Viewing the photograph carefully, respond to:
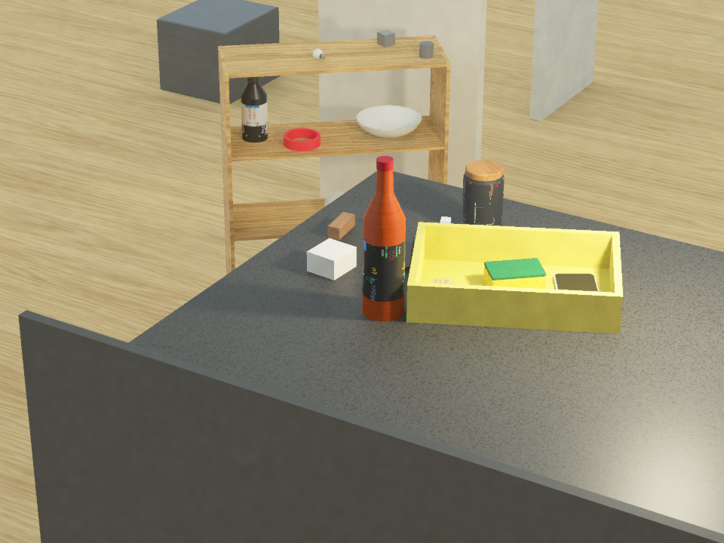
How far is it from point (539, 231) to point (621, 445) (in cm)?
63.1

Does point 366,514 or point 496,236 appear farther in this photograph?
point 496,236

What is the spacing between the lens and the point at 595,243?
3.271 m

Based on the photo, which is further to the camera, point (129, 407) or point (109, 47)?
point (109, 47)

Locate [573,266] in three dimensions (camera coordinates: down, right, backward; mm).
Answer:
(-9, 403, -3297)

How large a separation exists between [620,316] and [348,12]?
190.2cm

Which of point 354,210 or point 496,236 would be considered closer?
point 496,236

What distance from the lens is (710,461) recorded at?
2.712 meters

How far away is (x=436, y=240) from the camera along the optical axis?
10.835ft

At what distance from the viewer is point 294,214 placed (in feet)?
14.621

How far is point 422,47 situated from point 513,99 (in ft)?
7.152

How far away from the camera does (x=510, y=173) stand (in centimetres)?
577.4

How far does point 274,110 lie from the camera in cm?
626.3

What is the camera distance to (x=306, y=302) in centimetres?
317.5

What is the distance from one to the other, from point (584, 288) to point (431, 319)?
30.8cm

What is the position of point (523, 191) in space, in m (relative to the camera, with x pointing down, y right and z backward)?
(-0.259, 0.525, -5.646)

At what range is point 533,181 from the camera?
5.720 m
